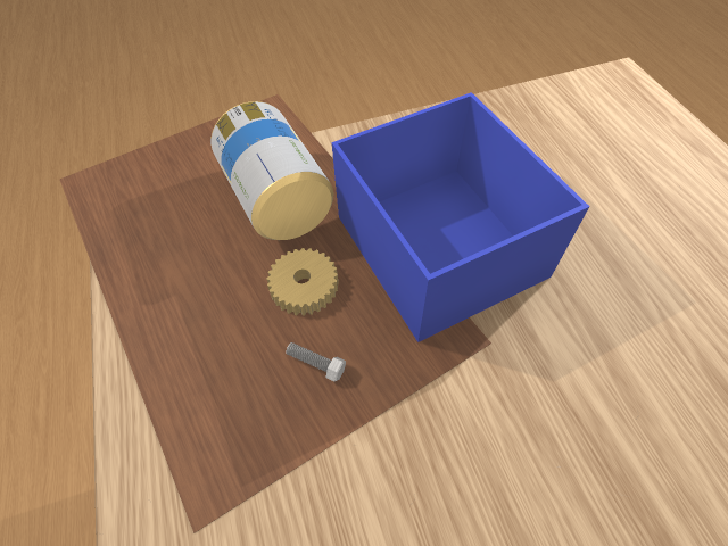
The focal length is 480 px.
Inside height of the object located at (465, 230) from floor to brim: 85 millimeters
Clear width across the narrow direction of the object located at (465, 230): 122 millimeters
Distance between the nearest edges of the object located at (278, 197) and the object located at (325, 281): 18 millimeters
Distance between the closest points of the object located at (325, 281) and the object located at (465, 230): 29 millimeters
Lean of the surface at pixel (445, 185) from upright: 90°
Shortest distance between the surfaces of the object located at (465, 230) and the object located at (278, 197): 3 millimeters
